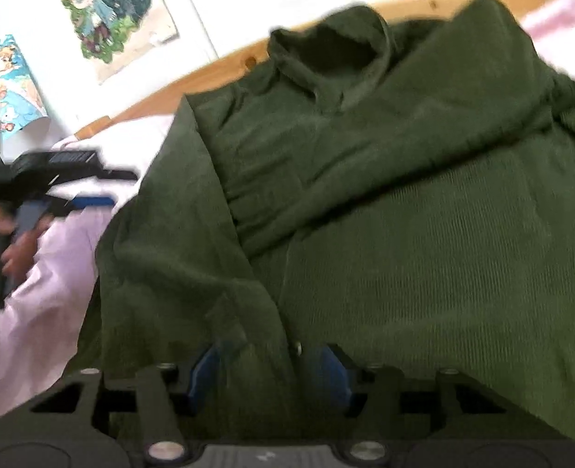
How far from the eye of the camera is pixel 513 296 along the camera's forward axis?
0.159 metres

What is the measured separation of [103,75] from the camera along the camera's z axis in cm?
63.3

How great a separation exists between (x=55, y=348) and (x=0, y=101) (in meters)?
0.687

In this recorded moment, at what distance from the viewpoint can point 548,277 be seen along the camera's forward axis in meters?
0.152

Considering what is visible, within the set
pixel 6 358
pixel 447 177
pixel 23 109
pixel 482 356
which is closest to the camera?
pixel 482 356

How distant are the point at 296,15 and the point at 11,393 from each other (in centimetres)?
65.5

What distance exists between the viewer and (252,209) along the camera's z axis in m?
0.318

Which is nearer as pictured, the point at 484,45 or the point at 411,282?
the point at 411,282

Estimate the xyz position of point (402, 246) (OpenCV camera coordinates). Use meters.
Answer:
(0.080, 0.008, 0.227)

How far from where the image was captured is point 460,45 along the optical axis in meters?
0.275

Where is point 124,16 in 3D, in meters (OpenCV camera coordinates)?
(-0.323, -0.458, 0.539)

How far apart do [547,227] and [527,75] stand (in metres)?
0.158

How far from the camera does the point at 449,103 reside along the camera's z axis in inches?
9.87

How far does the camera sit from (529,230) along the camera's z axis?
0.176 m

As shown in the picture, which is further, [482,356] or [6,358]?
[6,358]

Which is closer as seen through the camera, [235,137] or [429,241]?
[429,241]

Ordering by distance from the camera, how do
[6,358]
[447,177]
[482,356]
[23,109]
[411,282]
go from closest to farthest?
[482,356] < [411,282] < [447,177] < [6,358] < [23,109]

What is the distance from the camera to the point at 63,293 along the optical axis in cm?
34.4

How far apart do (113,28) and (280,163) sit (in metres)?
0.557

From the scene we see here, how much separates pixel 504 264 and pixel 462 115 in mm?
126

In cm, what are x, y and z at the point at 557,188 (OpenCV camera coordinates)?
(18.2, -3.6, 17.6)

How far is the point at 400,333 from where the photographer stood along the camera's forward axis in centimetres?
18.3

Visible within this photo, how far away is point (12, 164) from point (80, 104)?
594 millimetres
